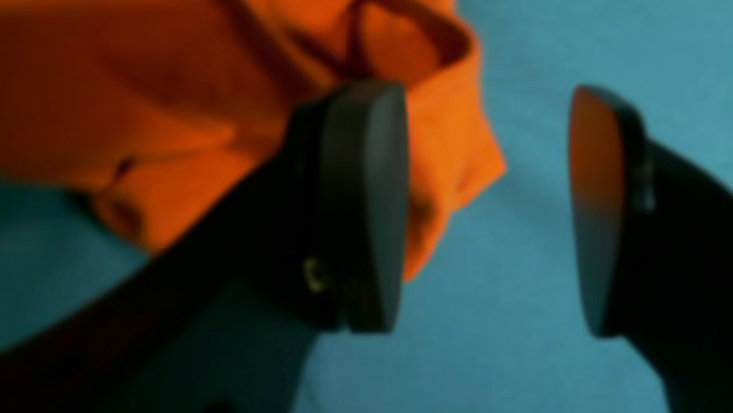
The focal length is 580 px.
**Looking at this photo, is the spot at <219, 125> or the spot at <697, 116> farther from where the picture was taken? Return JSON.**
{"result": "spot at <697, 116>"}

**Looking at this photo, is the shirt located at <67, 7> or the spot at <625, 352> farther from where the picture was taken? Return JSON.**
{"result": "spot at <625, 352>"}

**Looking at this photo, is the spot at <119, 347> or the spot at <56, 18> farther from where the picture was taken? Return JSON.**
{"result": "spot at <56, 18>"}

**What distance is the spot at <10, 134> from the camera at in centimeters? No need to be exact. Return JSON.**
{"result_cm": 17}

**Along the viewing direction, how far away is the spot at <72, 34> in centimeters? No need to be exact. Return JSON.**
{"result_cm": 17}

